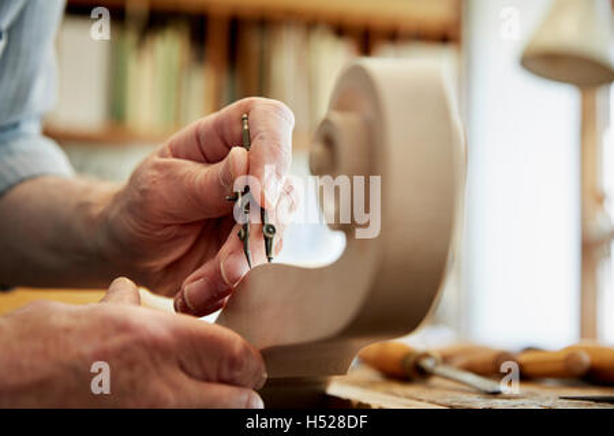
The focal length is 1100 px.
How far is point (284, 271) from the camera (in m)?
0.792
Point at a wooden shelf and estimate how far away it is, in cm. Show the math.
Position in the image: (131, 138)
Edge pixels: (44, 132), (309, 141)
Size in the image = sqrt((309 - 44)^2 + (141 - 132)^2) = 265 px
Real size ≈ 65.0 cm
Depth = focal length * real size / size in the image = 1100 * 65.0 / 265 = 269.8 cm
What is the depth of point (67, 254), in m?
1.158
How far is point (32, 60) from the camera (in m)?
1.290
